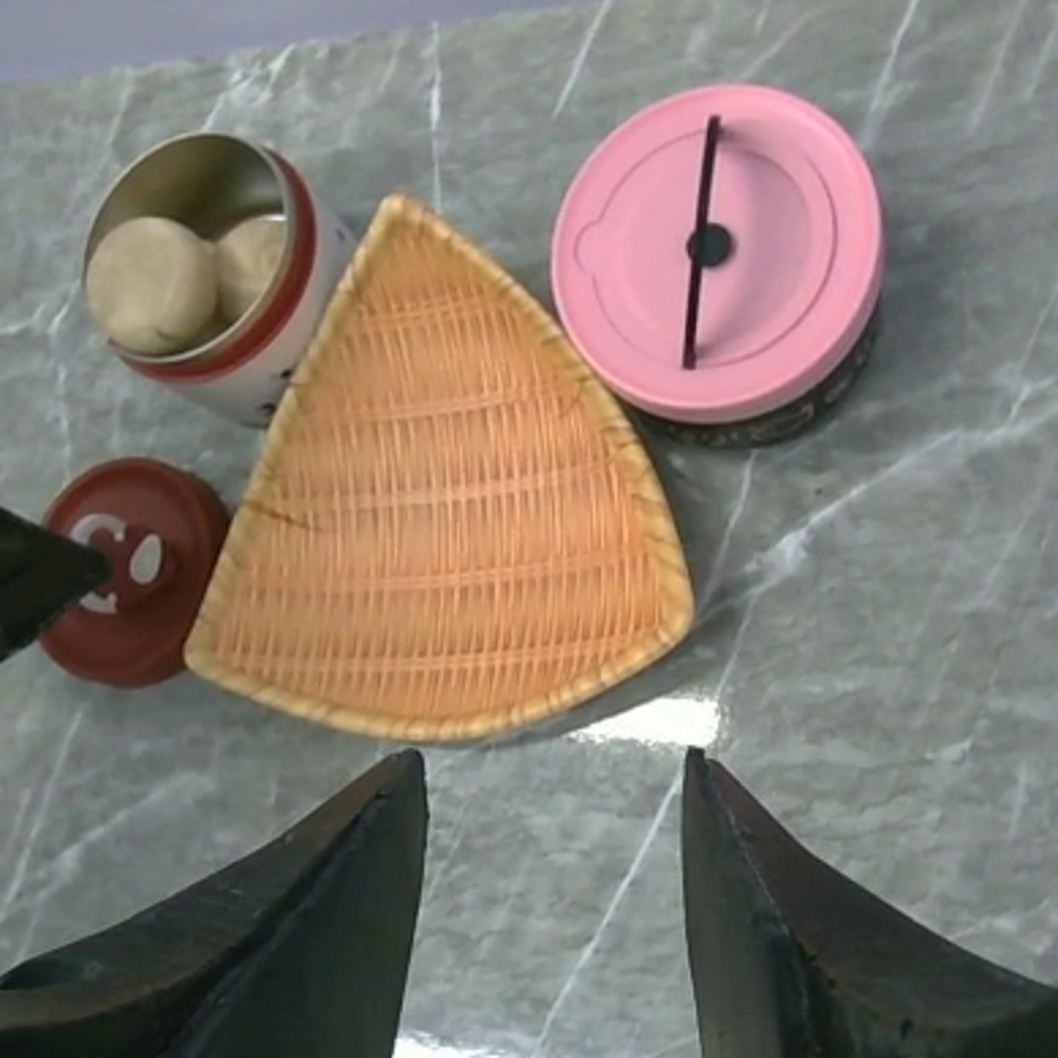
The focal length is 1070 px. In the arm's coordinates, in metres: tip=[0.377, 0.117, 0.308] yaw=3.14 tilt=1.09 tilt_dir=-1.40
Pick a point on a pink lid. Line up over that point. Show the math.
Pink lid: at (787, 305)
Where the gripper would land: (816, 827)
Offset right in the picture ~ 0.006 m (as if seen from straight overhead; perspective puts the point's pixel left of the landing spot)
Offset up in the picture ~ 0.182 m
Picture right, in the arm's axes = (cos(yaw), sin(yaw)) = (cos(3.14), sin(3.14)) = (-1.000, 0.002)
Picture up, in the arm's axes = (-sin(yaw), cos(yaw)) = (-0.002, -1.000)
Move = offset right * picture right + offset up * picture up = 0.006 * (-1.000, 0.002) + 0.182 * (-0.002, -1.000) = (-0.006, -0.182) m
New position = tip + move = (0.377, 0.117) + (-0.006, -0.182) = (0.371, -0.065) m
Distance to move = sqrt((-0.006)**2 + (-0.182)**2) = 0.182 m
Lined up before the move (within 0.02 m)? 0.182 >= 0.02, so no
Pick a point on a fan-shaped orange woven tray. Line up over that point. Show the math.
Fan-shaped orange woven tray: at (452, 558)
Where the gripper would land: (816, 827)
Offset right in the picture ~ -0.156 m
Offset up in the picture ~ 0.120 m
Picture right, in the arm's axes = (cos(yaw), sin(yaw)) = (cos(3.14), sin(3.14)) = (-1.000, 0.002)
Picture up, in the arm's axes = (-sin(yaw), cos(yaw)) = (-0.002, -1.000)
Move = offset right * picture right + offset up * picture up = -0.156 * (-1.000, 0.002) + 0.120 * (-0.002, -1.000) = (0.156, -0.120) m
New position = tip + move = (0.377, 0.117) + (0.156, -0.120) = (0.533, -0.003) m
Distance to move = sqrt(0.156**2 + (-0.120)**2) = 0.197 m
Lined up before the move (within 0.02 m)? 0.197 >= 0.02, so no
